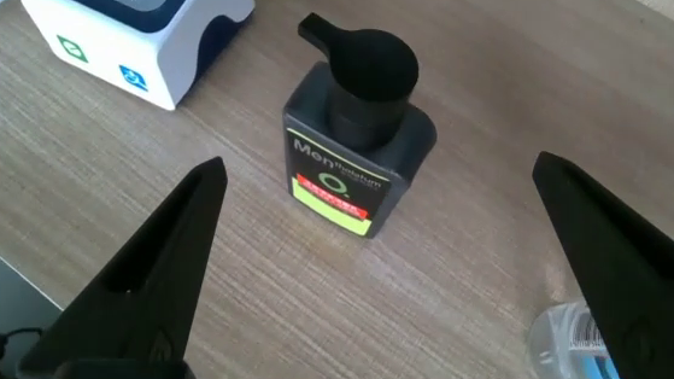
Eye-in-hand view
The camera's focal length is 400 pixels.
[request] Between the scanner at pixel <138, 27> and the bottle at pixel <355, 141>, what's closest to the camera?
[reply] the bottle
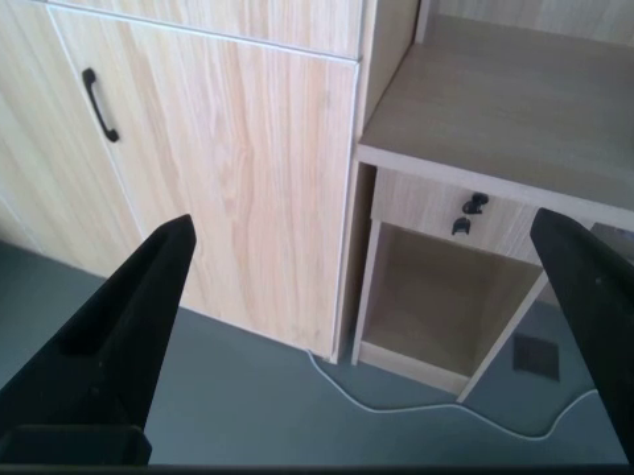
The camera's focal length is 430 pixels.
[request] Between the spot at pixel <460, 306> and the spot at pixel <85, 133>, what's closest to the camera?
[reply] the spot at pixel <85, 133>
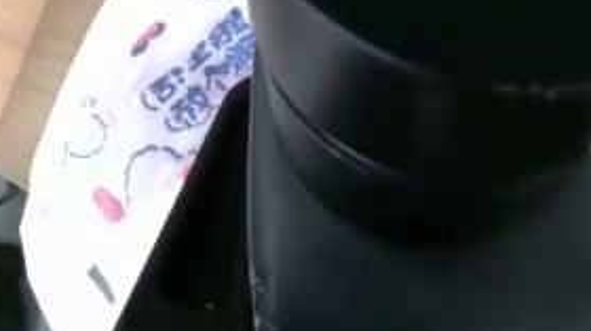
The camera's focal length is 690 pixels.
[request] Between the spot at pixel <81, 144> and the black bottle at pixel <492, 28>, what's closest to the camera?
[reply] the black bottle at pixel <492, 28>
